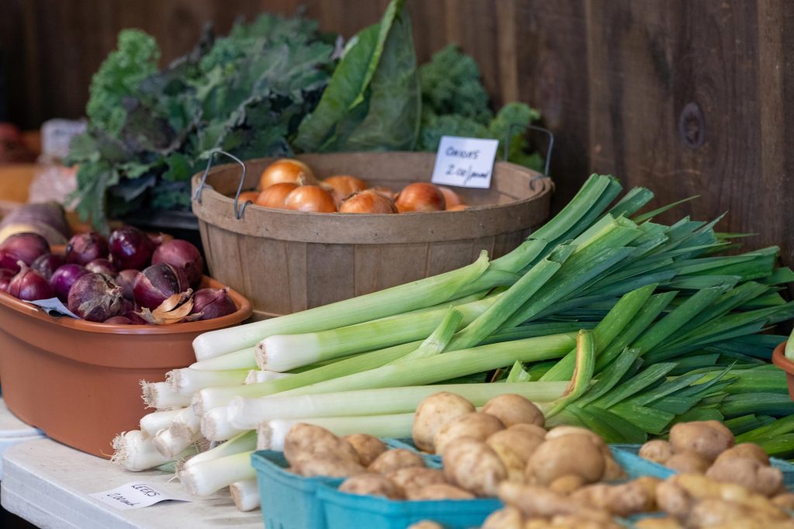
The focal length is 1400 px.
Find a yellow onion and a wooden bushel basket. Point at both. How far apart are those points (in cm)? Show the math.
Yellow onion: pixel (367, 203), depth ≈ 186.9 cm
Wooden bushel basket: pixel (357, 241), depth ≈ 176.0 cm
Offset across the image ≈ 5.4 cm
Depth offset = 186.9 - 176.0 = 10.9 cm
Straight-line distance = √(offset across the image² + depth offset²) = √(5.4² + 10.9²) = 12.2 cm
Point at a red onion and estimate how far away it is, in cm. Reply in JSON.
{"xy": [95, 298], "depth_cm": 175.3}
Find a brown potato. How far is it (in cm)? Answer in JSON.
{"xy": [467, 429], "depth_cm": 141.3}
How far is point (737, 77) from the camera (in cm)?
192.5
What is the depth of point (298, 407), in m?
1.554
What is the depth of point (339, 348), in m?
1.676
